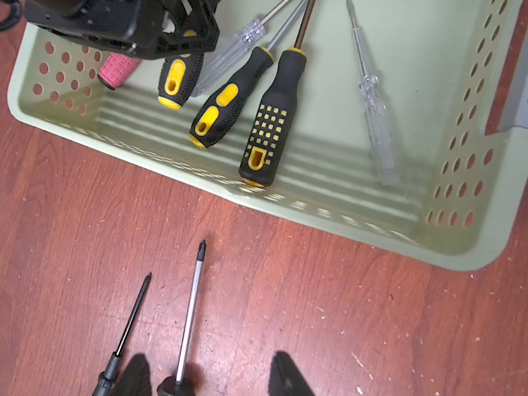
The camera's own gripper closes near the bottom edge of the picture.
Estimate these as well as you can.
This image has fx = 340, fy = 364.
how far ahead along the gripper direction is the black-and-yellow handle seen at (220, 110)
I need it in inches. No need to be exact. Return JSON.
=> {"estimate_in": 7}
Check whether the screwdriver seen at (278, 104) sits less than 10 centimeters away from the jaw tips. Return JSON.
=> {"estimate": false}
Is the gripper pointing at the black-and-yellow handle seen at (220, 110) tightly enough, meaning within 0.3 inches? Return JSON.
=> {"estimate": false}
